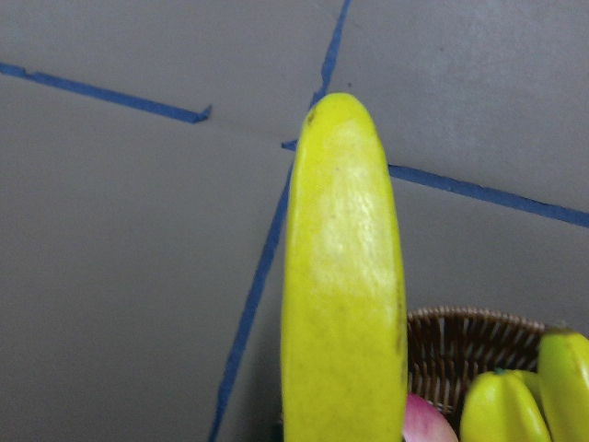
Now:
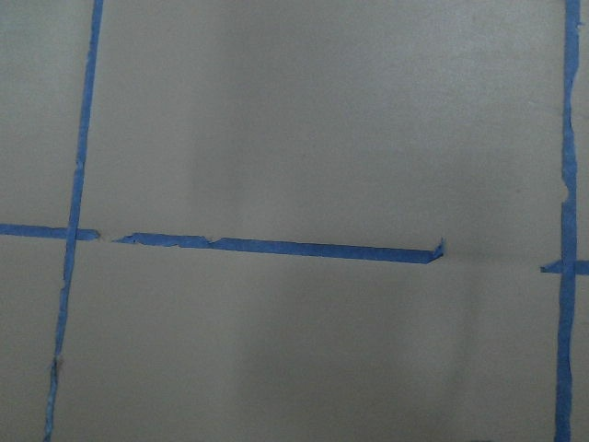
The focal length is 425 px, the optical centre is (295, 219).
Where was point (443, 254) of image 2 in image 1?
[207, 118]
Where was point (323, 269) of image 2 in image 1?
[109, 112]
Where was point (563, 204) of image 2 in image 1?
[315, 94]
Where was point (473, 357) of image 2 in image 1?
[205, 208]
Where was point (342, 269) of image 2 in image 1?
[124, 115]
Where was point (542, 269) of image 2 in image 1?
[282, 145]
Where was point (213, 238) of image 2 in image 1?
[30, 71]
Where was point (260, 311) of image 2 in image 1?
[48, 139]
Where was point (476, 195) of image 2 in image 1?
[249, 73]
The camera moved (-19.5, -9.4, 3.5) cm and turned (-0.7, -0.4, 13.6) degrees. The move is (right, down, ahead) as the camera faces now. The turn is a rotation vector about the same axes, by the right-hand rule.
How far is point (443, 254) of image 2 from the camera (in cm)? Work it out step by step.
Match in image 1: (207, 118)
Lens distortion: small
Without the rotation = (207, 118) rotated by (0.7, 0.4, -13.6) degrees = (188, 136)
Disparity in x = 188 − 443 = -255 px
Pixels from centre = 188 − 295 = -107 px
Depth = (focal length × move right − pixels from centre × move ahead) / disparity = (425 × (-19.5) − (-107) × 3.5) / (-255) = (-8287.5 − (-374.5)) / (-255) = -7913 / (-255) = 31.0 cm
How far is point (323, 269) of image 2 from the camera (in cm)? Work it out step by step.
Match in image 1: (109, 112)
Lens distortion: small
Without the rotation = (109, 112) rotated by (0.7, 0.4, -13.6) degrees = (92, 153)
Disparity in x = 92 − 323 = -231 px
Pixels from centre = 92 − 295 = -203 px
Depth = (focal length × move right − pixels from centre × move ahead) / disparity = (425 × (-19.5) − (-203) × 3.5) / (-231) = (-8287.5 − (-710.5)) / (-231) = -7577 / (-231) = 32.8 cm
